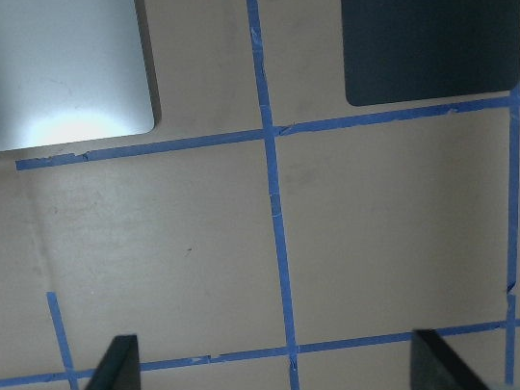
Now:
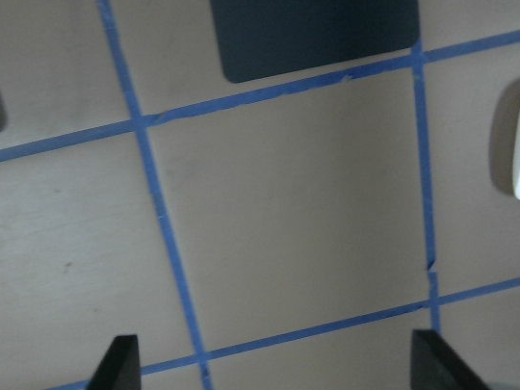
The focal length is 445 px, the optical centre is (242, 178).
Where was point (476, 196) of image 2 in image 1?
out of view
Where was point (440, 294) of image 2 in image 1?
[517, 316]
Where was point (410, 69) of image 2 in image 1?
[508, 109]
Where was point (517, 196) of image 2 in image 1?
out of view
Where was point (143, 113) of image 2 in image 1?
[273, 124]
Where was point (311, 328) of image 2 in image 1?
[393, 335]
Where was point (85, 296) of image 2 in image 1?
[198, 279]
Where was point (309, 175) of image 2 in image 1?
[409, 192]
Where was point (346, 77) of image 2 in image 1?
[451, 110]
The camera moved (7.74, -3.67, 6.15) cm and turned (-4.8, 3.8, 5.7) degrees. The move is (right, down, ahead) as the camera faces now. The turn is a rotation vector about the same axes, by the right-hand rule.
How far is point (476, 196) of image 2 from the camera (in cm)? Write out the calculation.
In image 1: out of view, so can't triangulate
Depth by eye ≈ 41.7 cm
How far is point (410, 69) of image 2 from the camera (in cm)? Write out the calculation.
In image 1: (508, 109)
Lens distortion: small
Corrected for the turn = (508, 109) rotated by (4.8, -3.8, -5.7) degrees = (464, 49)
Parallax in x = 464 − 410 = 54 px
Pixels from centre = 464 − 242 = 222 px
Depth = (focal length × move right − pixels from centre × move ahead) / parallax = (445 × 7.74 − 222 × 6.15) / 54 = (3444.3 − 1365.3) / 54 = 2079 / 54 = 38.5 cm
